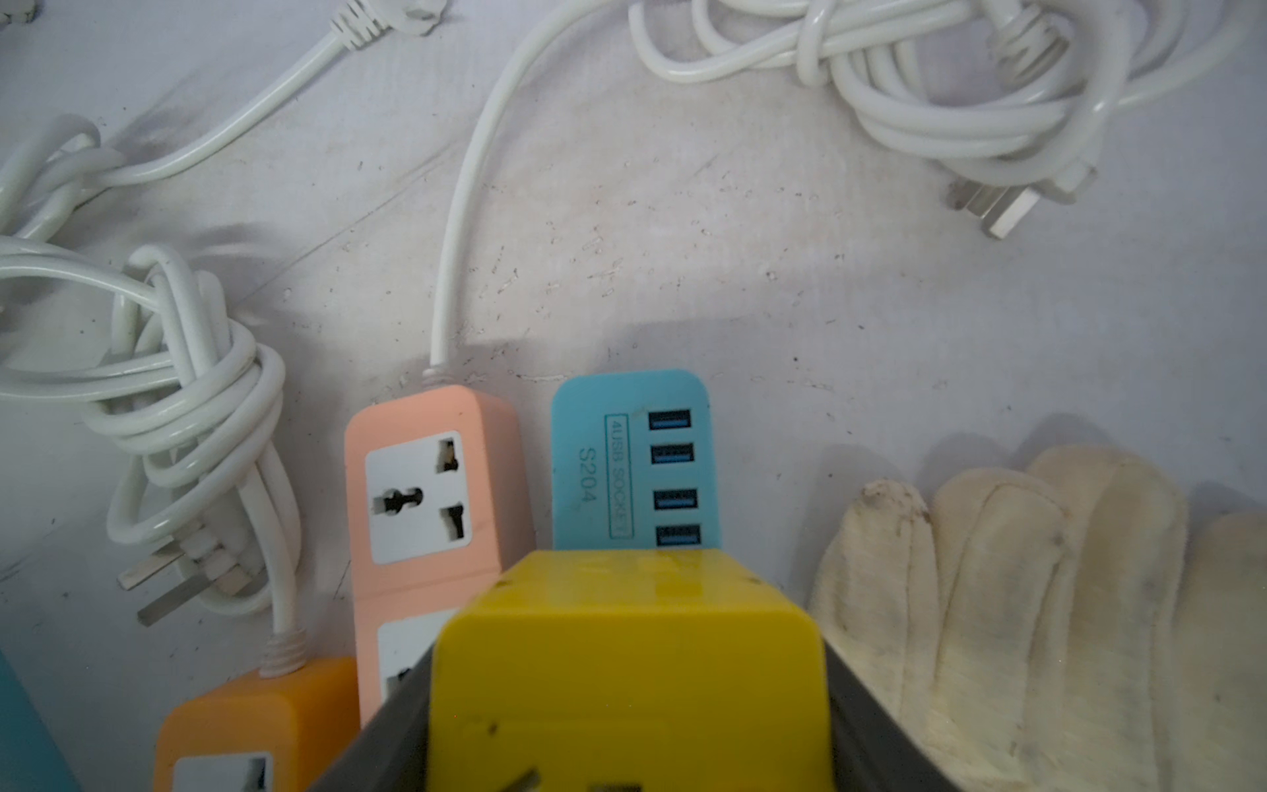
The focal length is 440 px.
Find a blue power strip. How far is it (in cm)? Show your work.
Position in the image: (631, 424)
Edges: (552, 462), (713, 458)
Span in the image = √((713 − 552)² + (462 − 458)²) = 161 px
True span ≈ 4.9 cm
Depth = focal length × true span / span in the image = 440 × 4.9 / 161 = 13.4 cm
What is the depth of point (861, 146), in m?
0.17
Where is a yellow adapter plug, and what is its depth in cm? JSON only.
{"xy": [261, 735], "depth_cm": 13.4}
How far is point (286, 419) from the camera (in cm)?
18.5
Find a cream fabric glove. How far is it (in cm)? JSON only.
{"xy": [1031, 686], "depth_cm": 12.4}
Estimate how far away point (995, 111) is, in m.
0.12
